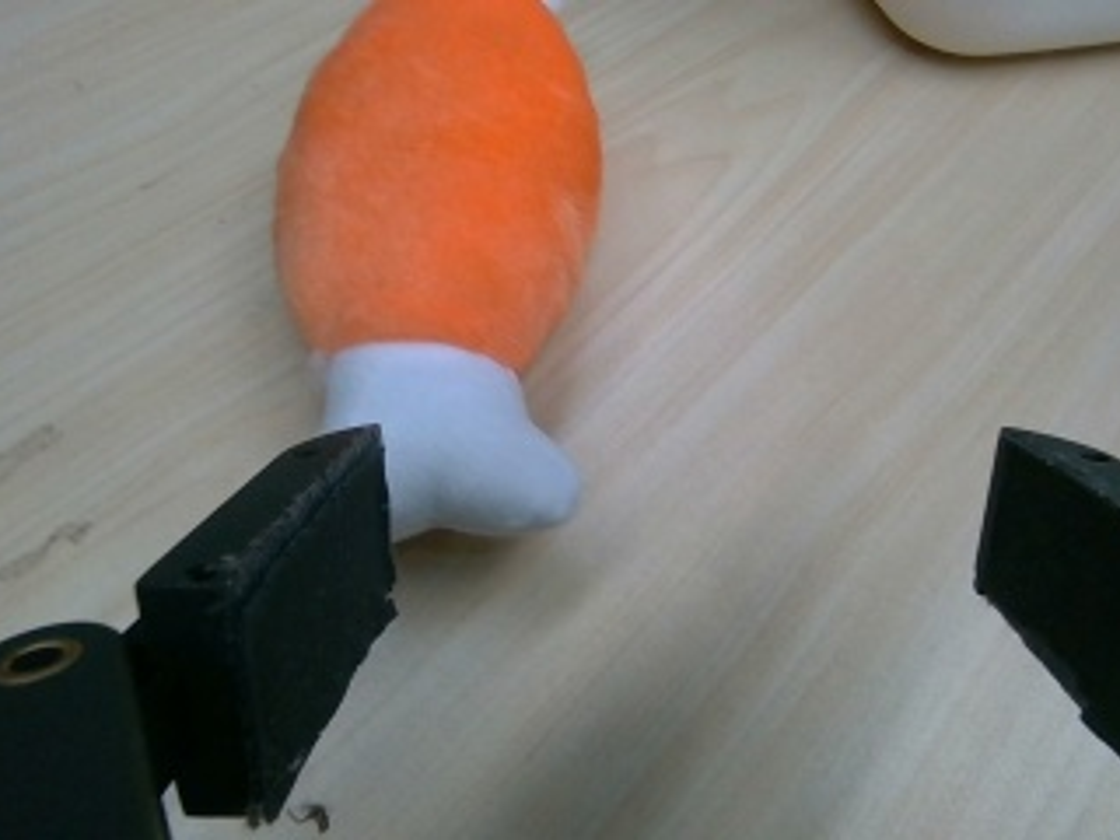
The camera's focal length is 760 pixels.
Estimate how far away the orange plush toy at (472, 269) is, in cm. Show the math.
Real span ≈ 6.1 cm
Edge pixels: (281, 269), (579, 269)
Span in pixels = 579 - 281 = 298 px
Distance = focal length * real span / span in pixels = 760 * 6.1 / 298 = 15.6 cm
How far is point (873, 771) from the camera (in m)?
0.14
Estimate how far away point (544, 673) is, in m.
0.15
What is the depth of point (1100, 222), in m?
0.22
